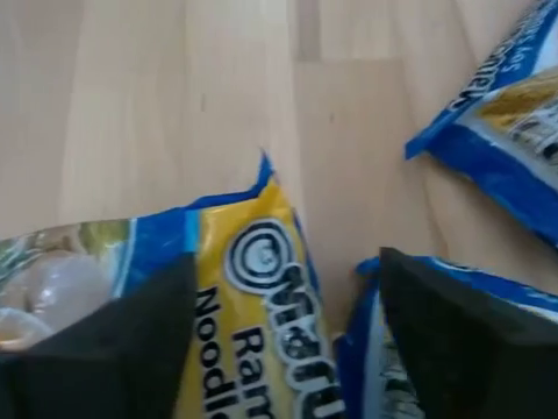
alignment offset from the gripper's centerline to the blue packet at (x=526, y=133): 8.2 cm right and 3.6 cm up
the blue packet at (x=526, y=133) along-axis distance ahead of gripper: 3.0 cm
